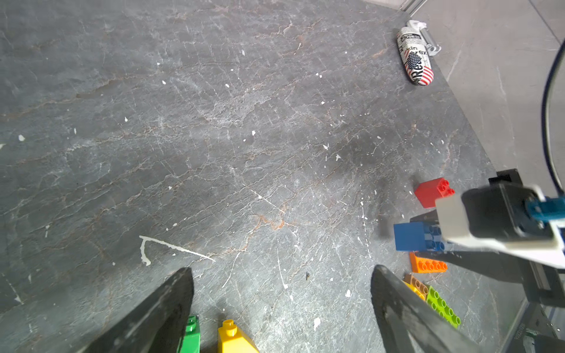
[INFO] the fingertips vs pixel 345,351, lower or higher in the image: higher
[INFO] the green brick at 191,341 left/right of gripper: left
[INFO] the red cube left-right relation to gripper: right
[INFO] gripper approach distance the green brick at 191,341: 0.012 meters
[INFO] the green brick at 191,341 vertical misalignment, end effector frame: down: 0.079 meters
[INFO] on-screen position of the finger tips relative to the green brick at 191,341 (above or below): above
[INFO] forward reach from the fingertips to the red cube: 0.207 meters
